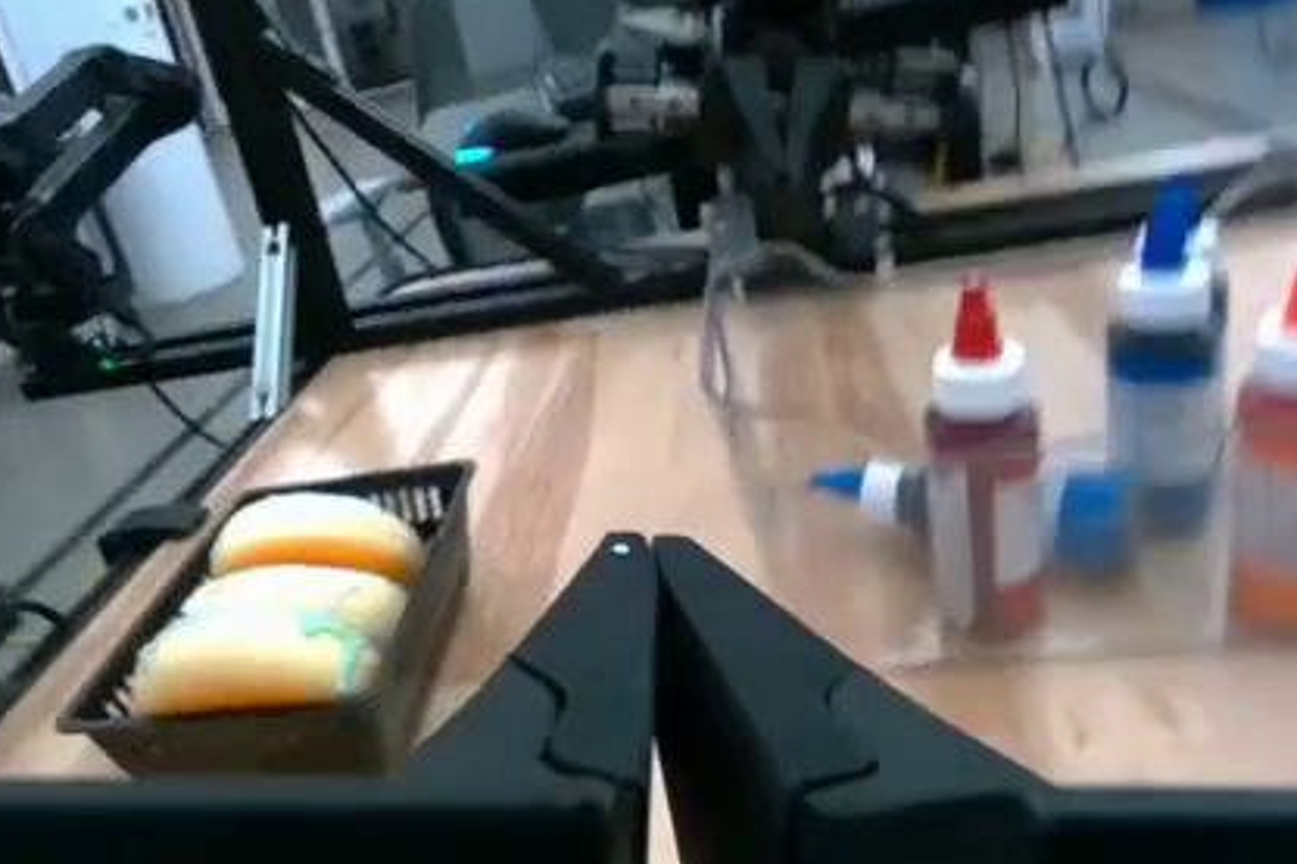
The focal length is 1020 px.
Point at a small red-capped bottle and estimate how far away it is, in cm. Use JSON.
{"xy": [986, 522], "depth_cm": 32.6}
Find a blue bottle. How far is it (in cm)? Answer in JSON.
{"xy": [1167, 403], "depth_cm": 35.1}
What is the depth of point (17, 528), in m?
2.470
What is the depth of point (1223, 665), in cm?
31.5
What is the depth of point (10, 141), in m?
0.757
